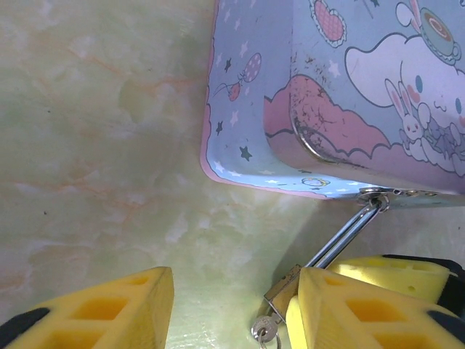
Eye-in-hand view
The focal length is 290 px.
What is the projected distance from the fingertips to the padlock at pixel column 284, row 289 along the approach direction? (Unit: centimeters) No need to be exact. ~4 centimeters
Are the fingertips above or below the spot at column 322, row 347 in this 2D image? above
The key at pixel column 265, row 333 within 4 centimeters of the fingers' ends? no
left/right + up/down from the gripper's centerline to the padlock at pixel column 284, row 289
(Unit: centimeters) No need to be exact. right by 3 centimeters, then down by 6 centimeters
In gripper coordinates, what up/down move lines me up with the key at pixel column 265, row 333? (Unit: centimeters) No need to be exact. down by 8 centimeters
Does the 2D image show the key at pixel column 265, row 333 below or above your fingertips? below
